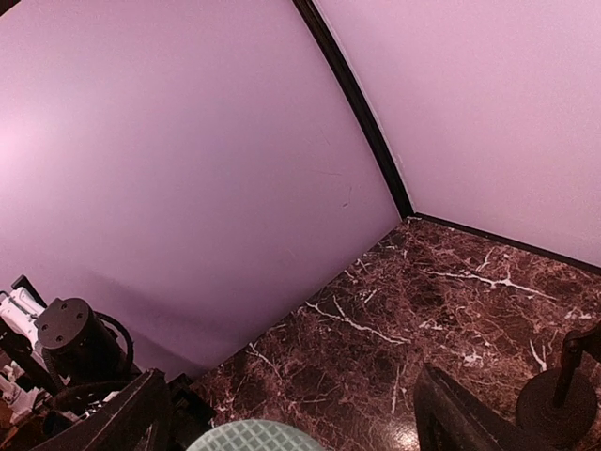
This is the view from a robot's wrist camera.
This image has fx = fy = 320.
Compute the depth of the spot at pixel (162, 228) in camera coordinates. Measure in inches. 24.7 in.
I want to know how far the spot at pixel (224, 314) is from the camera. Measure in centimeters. 72.1 cm.
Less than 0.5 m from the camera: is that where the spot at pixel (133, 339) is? No.
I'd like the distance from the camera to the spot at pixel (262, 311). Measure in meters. 0.757 m.
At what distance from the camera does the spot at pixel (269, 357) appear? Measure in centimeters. 63.2 cm.
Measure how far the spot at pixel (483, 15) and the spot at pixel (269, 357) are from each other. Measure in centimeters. 72.2 cm.
